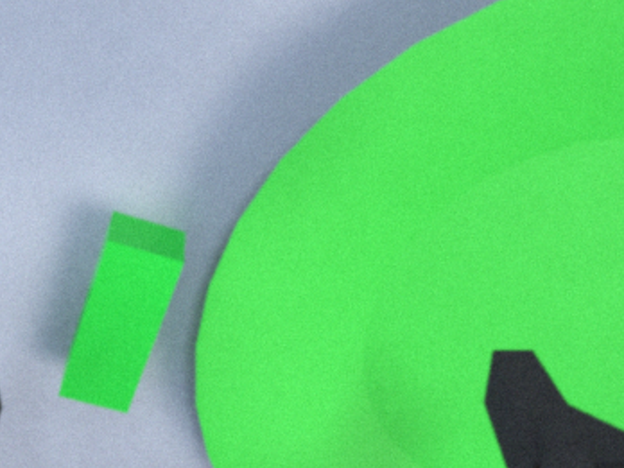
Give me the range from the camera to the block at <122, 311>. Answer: That's 23.3 centimetres.
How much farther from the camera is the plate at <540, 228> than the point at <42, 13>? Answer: Depth difference is 3.5 centimetres.
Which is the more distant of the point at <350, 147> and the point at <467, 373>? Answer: I think the point at <467, 373>.
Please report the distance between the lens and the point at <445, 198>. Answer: 23.6 centimetres from the camera.
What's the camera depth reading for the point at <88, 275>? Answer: Close to 24.4 centimetres.
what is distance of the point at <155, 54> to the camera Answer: About 21.7 centimetres.
